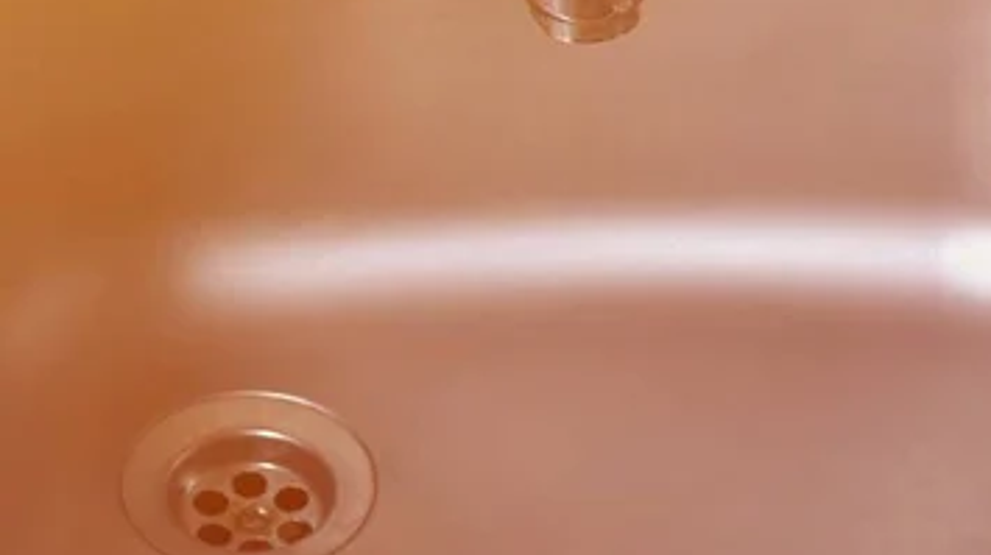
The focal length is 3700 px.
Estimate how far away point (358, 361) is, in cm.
117.5
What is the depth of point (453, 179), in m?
1.19
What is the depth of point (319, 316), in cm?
118.4
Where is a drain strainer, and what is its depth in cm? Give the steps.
Position in the image: (249, 483)
Edges: (124, 489), (372, 481)
Span in the image = √((372 − 124)² + (489 − 481)²) = 248 px
Actual span ≈ 7.7 cm
Distance = focal length × actual span ÷ span in the image = 3700 × 7.7 ÷ 248 = 114.9 cm
